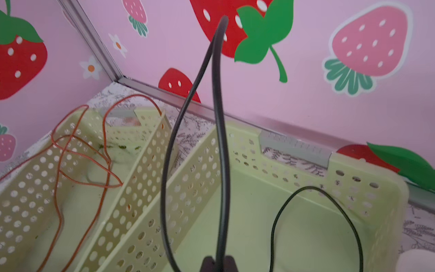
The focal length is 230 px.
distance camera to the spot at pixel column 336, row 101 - 11.3 inches
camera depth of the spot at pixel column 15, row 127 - 22.7 inches
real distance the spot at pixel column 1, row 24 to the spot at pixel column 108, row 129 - 13.8 inches
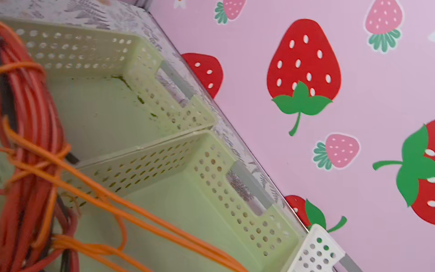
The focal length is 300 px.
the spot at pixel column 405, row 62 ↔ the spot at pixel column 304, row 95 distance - 7.9 inches
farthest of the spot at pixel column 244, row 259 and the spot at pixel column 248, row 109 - the spot at pixel column 248, row 109
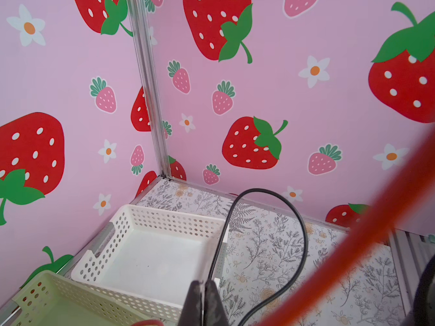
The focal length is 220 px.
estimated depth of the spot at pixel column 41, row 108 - 17.1 inches
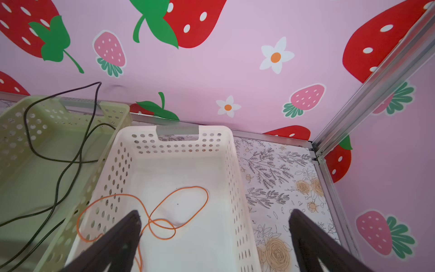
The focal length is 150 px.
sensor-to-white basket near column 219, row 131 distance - 11.9 inches
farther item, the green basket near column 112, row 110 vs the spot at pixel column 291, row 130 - the spot at pixel column 291, row 130
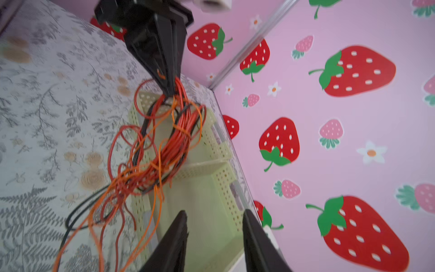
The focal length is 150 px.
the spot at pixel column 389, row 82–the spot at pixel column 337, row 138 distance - 7.8 inches
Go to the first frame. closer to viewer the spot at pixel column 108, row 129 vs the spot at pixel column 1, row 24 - the spot at pixel column 108, row 129
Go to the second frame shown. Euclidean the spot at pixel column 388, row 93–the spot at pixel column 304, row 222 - 11.7 inches
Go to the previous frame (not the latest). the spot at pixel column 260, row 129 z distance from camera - 17.0 inches
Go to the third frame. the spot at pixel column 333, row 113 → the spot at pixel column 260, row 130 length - 7.1 inches
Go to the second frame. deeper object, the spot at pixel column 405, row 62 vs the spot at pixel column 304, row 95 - the spot at pixel column 304, row 95
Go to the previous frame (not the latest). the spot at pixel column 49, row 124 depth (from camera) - 13.6 inches
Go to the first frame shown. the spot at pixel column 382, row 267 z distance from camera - 6.5 inches
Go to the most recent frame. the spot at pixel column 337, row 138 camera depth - 19.8 inches
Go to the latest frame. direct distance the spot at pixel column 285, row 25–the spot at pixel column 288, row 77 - 9.6 inches
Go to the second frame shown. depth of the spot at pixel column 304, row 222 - 24.6 inches
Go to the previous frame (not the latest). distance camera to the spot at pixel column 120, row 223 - 3.2 inches
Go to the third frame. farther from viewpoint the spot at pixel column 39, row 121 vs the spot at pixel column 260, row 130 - the spot at pixel column 260, row 130
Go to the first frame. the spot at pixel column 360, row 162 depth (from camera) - 8.4 inches
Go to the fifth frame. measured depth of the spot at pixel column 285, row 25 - 27.6 inches
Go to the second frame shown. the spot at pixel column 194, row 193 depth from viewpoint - 19.2 inches
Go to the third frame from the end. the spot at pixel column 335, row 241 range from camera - 22.8 inches
